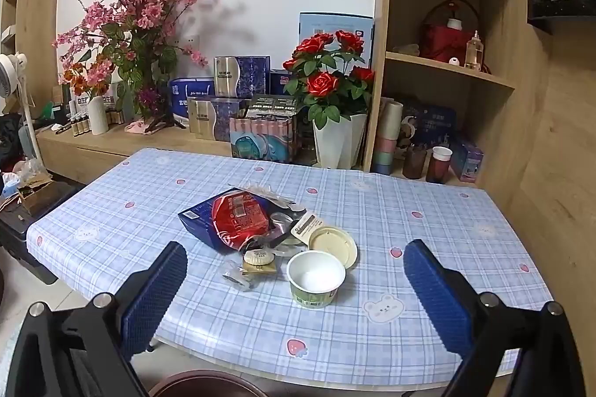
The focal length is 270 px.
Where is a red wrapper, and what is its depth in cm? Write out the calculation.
Pixel: (238, 215)
Opposite edges: (223, 195), (250, 238)
Size in the image = √((250 - 223)² + (238 - 195)²) = 51 px
Real size ≈ 8.6 cm
Distance from the camera = focal length × real size / size in the image = 270 × 8.6 / 51 = 45.5 cm
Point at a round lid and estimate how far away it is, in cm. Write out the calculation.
Pixel: (328, 239)
Opposite edges: (313, 232), (357, 256)
Size in the image = √((357 - 313)² + (256 - 232)²) = 50 px
Real size ≈ 9.2 cm
Distance from the camera = focal length × real size / size in the image = 270 × 9.2 / 50 = 49.7 cm
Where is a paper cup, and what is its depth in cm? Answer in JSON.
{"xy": [316, 274], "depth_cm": 40.6}
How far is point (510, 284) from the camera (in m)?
0.376
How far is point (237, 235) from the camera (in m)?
0.435
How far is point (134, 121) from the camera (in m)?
1.248
